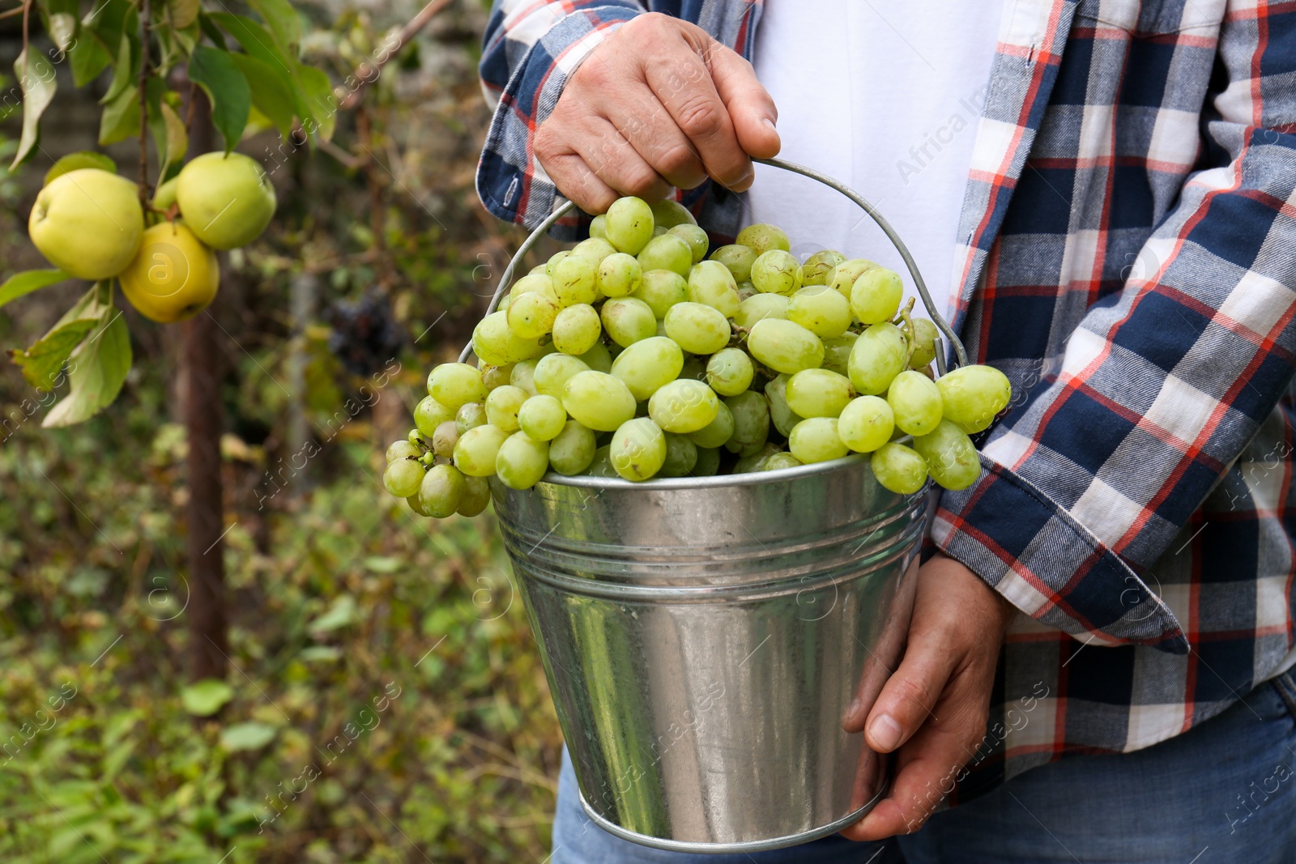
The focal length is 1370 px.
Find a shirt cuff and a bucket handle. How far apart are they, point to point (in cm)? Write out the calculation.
Shirt cuff: pixel (1051, 563), depth: about 74.5 cm
Bucket handle: pixel (786, 168), depth: about 70.3 cm
Offset across the image: about 25.5 cm
Depth offset = 74.5 - 70.3 = 4.2 cm
Total distance = sqrt(offset across the image^2 + depth offset^2) = sqrt(25.5^2 + 4.2^2) = 25.8 cm
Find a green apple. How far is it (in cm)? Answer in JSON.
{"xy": [87, 223], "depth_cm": 82.5}
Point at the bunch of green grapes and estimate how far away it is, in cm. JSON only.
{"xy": [690, 369], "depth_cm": 69.2}
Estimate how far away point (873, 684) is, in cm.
71.0
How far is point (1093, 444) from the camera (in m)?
0.756
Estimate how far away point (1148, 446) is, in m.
0.751
